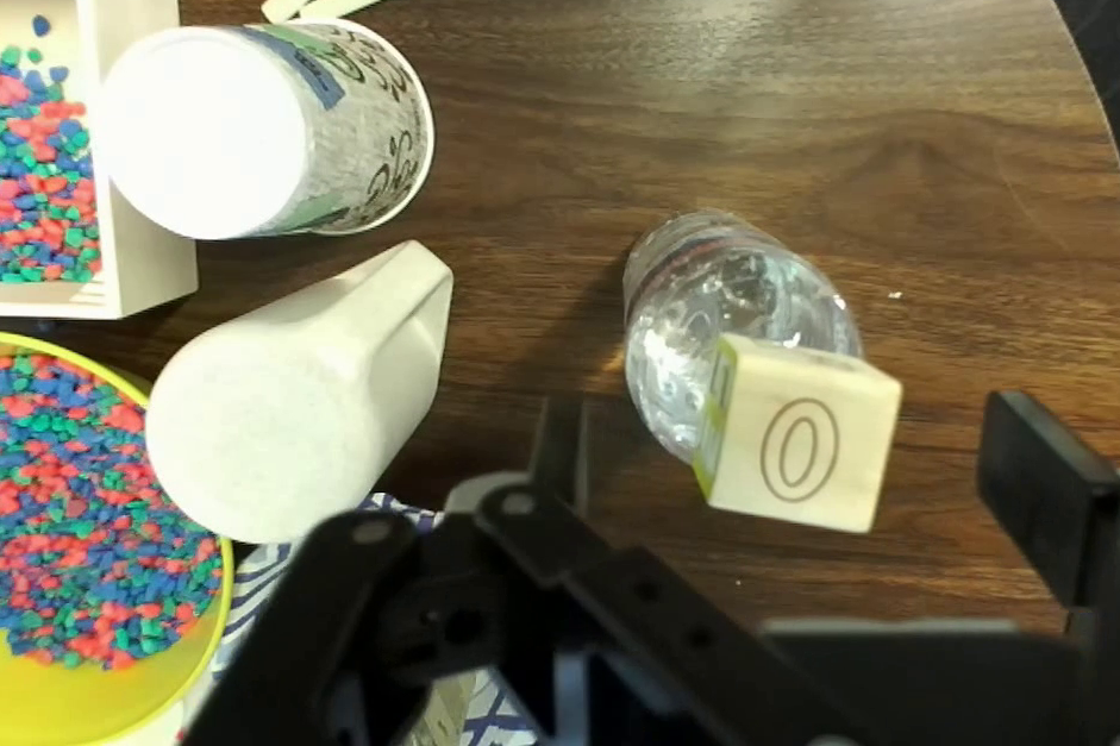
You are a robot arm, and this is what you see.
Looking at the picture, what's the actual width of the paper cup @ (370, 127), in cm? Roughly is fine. approximately 7 centimeters
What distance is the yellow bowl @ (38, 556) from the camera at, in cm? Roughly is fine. approximately 39 centimeters
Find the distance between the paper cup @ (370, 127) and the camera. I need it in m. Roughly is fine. approximately 0.31 meters
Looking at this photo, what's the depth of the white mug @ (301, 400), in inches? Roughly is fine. approximately 11 inches
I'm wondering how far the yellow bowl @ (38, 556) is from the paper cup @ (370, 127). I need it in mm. approximately 254 millimeters
